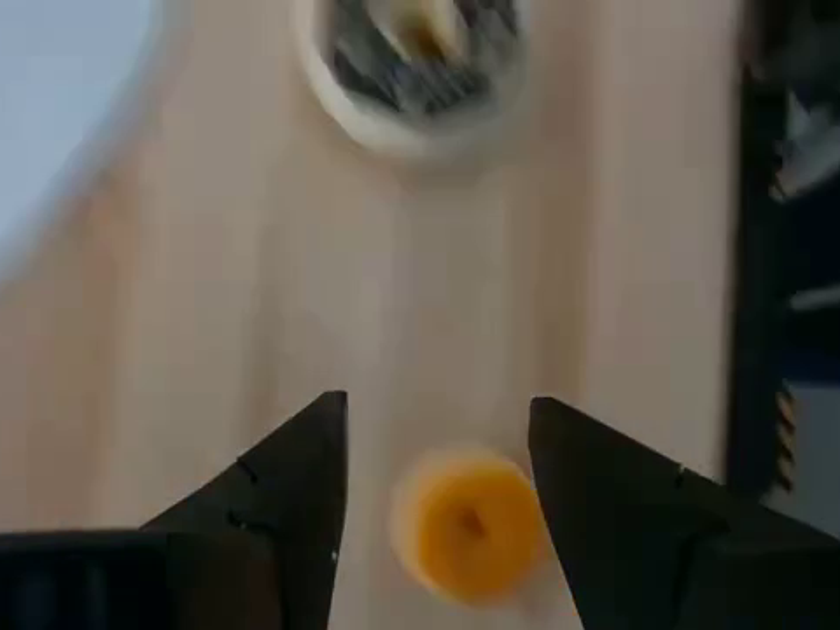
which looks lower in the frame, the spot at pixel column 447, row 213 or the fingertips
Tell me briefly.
The fingertips are lower in the frame.
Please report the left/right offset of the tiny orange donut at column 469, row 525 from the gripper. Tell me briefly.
Probably 1.5 cm right.
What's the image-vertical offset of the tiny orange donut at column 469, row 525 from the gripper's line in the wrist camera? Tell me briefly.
Moving 7.6 cm down aligns it.
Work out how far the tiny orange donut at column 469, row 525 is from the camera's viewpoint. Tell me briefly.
19.3 cm, roughly.
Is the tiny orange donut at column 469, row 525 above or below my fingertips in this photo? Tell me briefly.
In the photo, the tiny orange donut at column 469, row 525 is below the fingertips.
